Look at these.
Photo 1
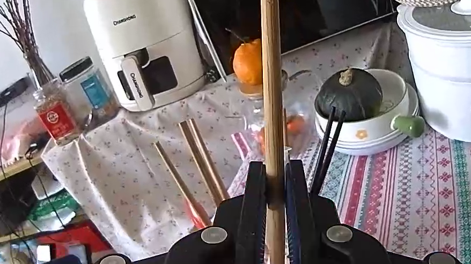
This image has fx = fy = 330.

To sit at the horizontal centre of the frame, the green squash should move left.
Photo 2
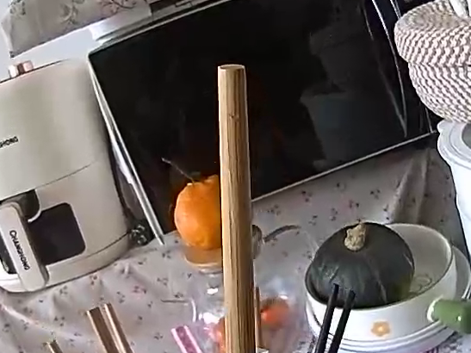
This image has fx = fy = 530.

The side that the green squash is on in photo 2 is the right.
